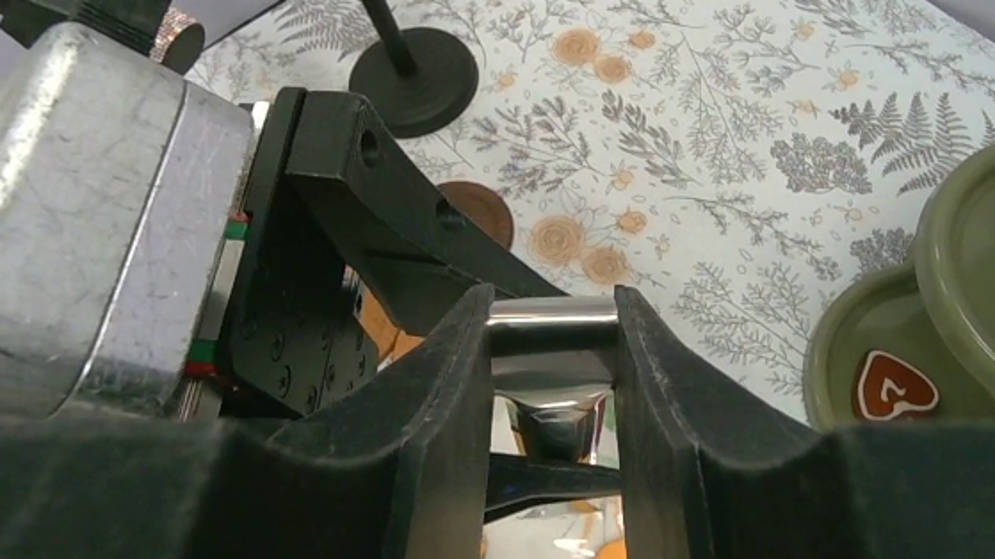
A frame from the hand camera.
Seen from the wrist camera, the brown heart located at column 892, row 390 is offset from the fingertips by 8in to the right.
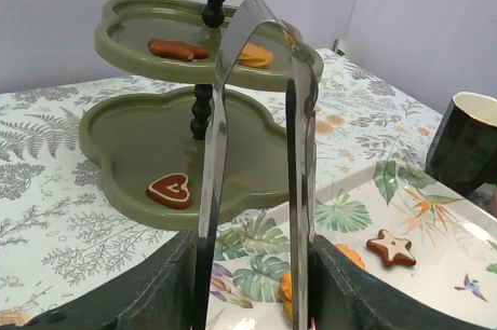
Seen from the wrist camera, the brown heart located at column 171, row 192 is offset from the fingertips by 3in to the left.
